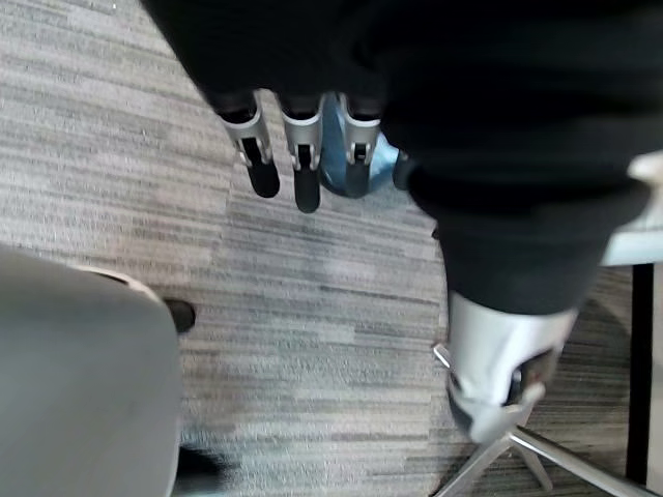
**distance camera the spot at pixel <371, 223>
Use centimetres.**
63.3 cm

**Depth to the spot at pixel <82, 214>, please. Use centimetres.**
47.5 cm

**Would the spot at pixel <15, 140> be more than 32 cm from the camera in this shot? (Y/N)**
Y

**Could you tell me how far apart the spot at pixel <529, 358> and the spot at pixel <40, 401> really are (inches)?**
7.8 in

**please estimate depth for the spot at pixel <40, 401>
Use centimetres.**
14.2 cm

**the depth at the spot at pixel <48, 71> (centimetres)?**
47.5 cm

